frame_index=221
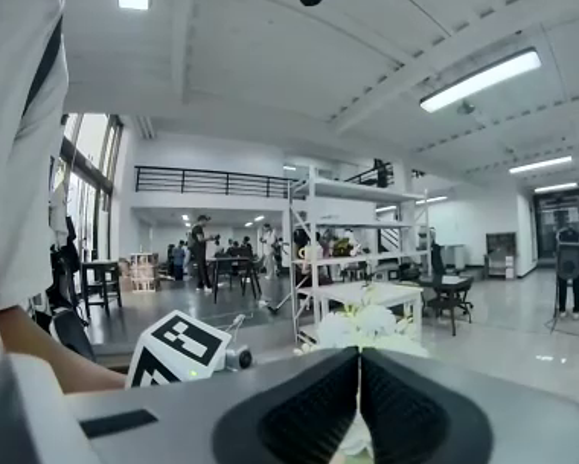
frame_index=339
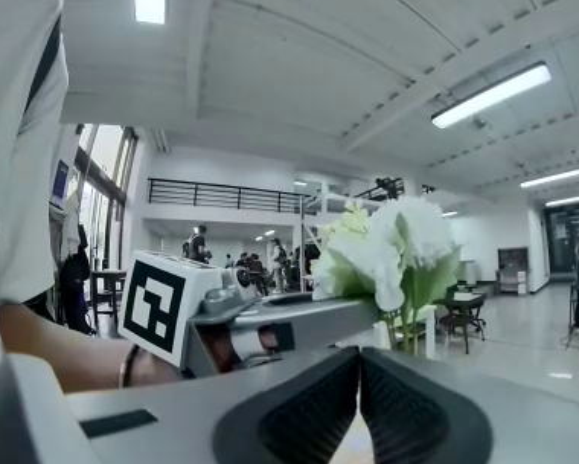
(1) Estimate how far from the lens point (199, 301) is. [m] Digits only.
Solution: 0.18
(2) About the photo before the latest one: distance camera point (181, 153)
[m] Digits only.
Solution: 7.65
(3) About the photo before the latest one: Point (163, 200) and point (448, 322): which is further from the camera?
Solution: point (163, 200)
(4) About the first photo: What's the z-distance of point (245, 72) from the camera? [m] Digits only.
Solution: 2.26
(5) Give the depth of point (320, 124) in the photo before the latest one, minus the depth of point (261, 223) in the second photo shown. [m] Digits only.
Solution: -5.20
